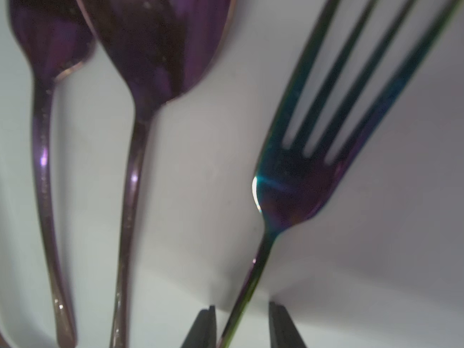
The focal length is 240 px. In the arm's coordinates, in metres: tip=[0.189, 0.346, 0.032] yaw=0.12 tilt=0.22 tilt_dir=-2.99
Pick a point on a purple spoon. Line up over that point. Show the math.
Purple spoon: at (163, 37)
Where the gripper would land: (234, 310)
Error right in the image ≈ -0.016 m
Error up in the image ≈ 0.092 m
Image right, in the arm's axes = (cos(yaw), sin(yaw)) = (cos(0.12), sin(0.12)) = (0.993, 0.120)
Image up, in the arm's axes = (-sin(yaw), cos(yaw)) = (-0.120, 0.993)
Move = error right × image right + error up × image up = -0.016 × (0.993, 0.120) + 0.092 × (-0.120, 0.993) = (-0.027, 0.089) m
New position = tip + move = (0.189, 0.346) + (-0.027, 0.089) = (0.162, 0.435) m
Length of the move = √((-0.027)² + 0.089²) = 0.093 m
Lined up already (within 0.02 m)? 0.093 ≥ 0.02, so no
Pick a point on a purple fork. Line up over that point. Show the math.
Purple fork: at (46, 45)
Where the gripper would land: (234, 310)
Error right in the image ≈ -0.052 m
Error up in the image ≈ 0.090 m
Image right, in the arm's axes = (cos(yaw), sin(yaw)) = (cos(0.12), sin(0.12)) = (0.993, 0.120)
Image up, in the arm's axes = (-sin(yaw), cos(yaw)) = (-0.120, 0.993)
Move = error right × image right + error up × image up = -0.052 × (0.993, 0.120) + 0.090 × (-0.120, 0.993) = (-0.062, 0.083) m
New position = tip + move = (0.189, 0.346) + (-0.062, 0.083) = (0.127, 0.429) m
Length of the move = √((-0.062)² + 0.083²) = 0.104 m
Lined up already (within 0.02 m)? 0.104 ≥ 0.02, so no
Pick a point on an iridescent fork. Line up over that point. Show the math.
Iridescent fork: at (296, 188)
Where the gripper would land: (234, 310)
Error right in the image ≈ 0.018 m
Error up in the image ≈ 0.056 m
Image right, in the arm's axes = (cos(yaw), sin(yaw)) = (cos(0.12), sin(0.12)) = (0.993, 0.120)
Image up, in the arm's axes = (-sin(yaw), cos(yaw)) = (-0.120, 0.993)
Move = error right × image right + error up × image up = 0.018 × (0.993, 0.120) + 0.056 × (-0.120, 0.993) = (0.011, 0.058) m
New position = tip + move = (0.189, 0.346) + (0.011, 0.058) = (0.200, 0.404) m
Length of the move = √(0.011² + 0.058²) = 0.059 m
Lined up already (within 0.02 m)? 0.059 ≥ 0.02, so no
